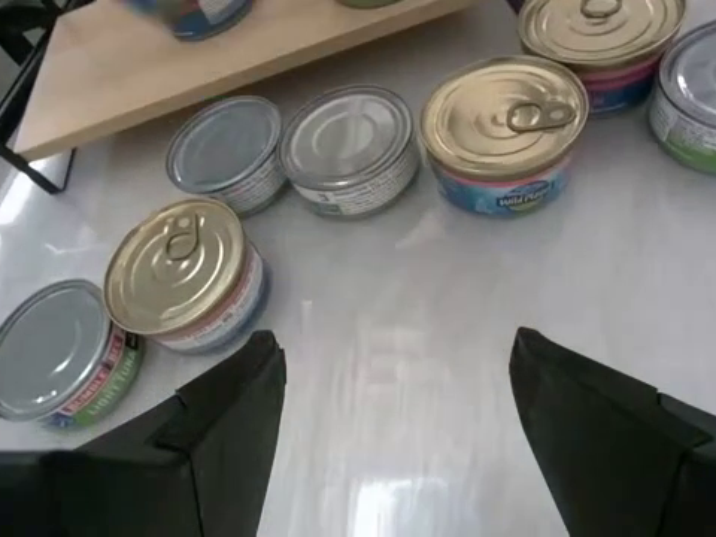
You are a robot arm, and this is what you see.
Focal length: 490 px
Was the camera aimed too far left to have the salmon tin at (187, 275) centred?
Answer:
no
Poking the salmon tin at (187, 275) so it moves away from the image's vertical centre line: right or left side?
Answer:
right
